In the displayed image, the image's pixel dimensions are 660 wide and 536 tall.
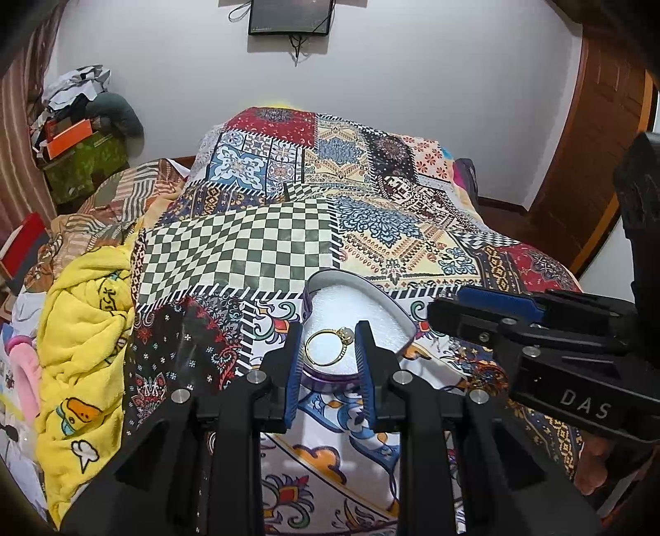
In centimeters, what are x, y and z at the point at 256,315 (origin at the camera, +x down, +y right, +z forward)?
(4.4, -6.6, 21.3)

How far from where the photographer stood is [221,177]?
43.7 cm

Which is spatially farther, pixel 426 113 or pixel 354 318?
pixel 426 113

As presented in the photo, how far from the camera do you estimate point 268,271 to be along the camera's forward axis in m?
0.245

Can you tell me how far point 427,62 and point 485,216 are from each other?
1.202 meters

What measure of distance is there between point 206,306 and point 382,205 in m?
0.301

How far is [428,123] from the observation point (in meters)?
1.302

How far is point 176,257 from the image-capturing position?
26.9cm

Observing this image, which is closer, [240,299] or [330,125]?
[240,299]

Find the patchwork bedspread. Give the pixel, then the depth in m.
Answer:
(256, 248), 0.253 m

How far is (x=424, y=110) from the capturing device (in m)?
1.240

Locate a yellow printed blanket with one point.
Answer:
[83,330]

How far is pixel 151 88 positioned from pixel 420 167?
1506 mm

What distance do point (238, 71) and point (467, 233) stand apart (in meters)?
1.350

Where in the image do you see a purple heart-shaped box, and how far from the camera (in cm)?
[388,307], 21.4 cm

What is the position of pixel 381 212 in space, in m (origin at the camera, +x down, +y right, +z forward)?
(-0.072, 0.068, 0.332)

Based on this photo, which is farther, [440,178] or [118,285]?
[440,178]

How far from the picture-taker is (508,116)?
3.980 feet

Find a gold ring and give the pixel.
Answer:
(328, 347)

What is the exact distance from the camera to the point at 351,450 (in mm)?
139

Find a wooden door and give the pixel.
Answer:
[598,165]

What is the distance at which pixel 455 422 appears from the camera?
6.3cm
